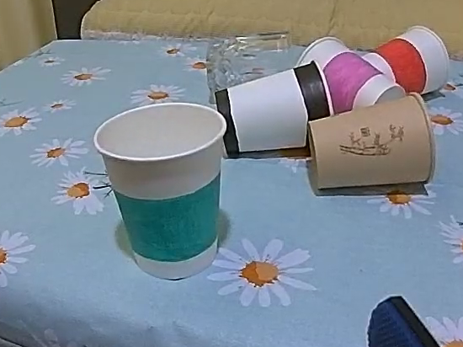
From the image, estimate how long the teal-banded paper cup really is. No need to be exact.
10cm
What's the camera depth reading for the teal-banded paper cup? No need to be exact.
31cm
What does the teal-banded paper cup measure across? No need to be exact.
6cm
